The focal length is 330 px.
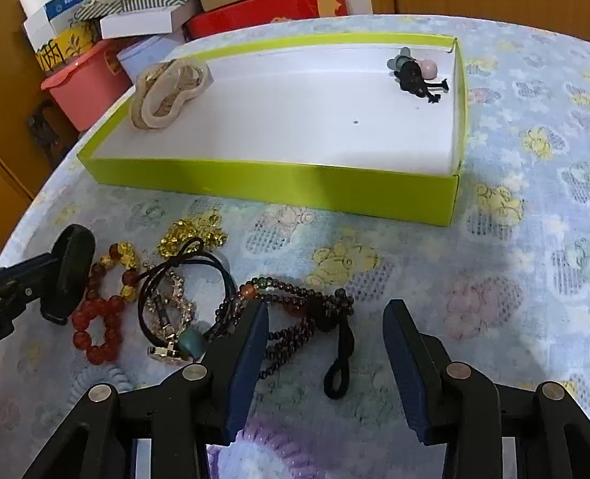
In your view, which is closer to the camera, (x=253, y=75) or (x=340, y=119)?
(x=340, y=119)

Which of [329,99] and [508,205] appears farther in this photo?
[329,99]

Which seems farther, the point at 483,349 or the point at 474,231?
the point at 474,231

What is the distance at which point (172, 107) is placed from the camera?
26.5 centimetres

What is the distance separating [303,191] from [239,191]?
4.0cm

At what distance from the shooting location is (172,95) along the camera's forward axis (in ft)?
0.871

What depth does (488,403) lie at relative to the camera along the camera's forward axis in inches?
2.33

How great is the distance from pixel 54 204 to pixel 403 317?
0.322 meters

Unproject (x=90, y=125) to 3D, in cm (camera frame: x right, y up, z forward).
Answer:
(-59.7, 31.7, 77.2)

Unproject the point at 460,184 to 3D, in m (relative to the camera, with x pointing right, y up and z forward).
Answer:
(0.085, 0.028, 0.152)

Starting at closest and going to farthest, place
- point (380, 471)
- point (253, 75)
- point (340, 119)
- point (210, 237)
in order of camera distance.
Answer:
point (380, 471)
point (210, 237)
point (340, 119)
point (253, 75)

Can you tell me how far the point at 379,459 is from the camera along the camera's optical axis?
9.5cm

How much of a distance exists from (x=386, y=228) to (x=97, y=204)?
0.219m

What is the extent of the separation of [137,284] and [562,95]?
1.061 feet

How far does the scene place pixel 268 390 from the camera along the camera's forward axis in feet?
0.399

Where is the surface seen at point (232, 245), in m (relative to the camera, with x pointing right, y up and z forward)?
(-0.032, -0.003, 0.168)

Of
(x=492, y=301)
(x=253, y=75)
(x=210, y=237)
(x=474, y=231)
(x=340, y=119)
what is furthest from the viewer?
(x=253, y=75)

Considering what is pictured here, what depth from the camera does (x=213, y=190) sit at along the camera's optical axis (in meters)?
0.185

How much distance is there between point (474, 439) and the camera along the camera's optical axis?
5.0cm

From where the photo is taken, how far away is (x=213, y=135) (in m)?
0.232

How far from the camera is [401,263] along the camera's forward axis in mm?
138

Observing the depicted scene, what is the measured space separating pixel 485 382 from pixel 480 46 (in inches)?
11.74

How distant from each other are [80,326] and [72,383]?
5.0cm
